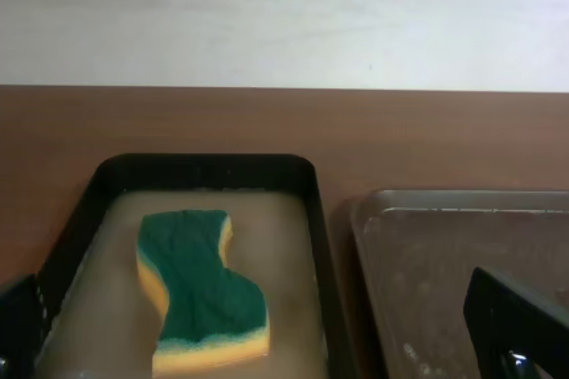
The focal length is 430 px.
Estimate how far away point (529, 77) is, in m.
0.611
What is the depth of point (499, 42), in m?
0.586
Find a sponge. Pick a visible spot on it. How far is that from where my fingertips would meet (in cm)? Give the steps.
Where the fingertips would meet: at (253, 294), depth ≈ 9.5 cm
Sponge: at (208, 300), depth ≈ 26.3 cm
Forward = object depth − fingertip depth = 26.3 − 9.5 = 16.8 cm
Right of the fingertips ≈ -2.9 cm
Down from the fingertips ≈ 6.3 cm
Distance = √(forward² + right² + down²) = √(16.8² + (-2.9)² + 6.3²) = 18.2 cm
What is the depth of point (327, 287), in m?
0.288
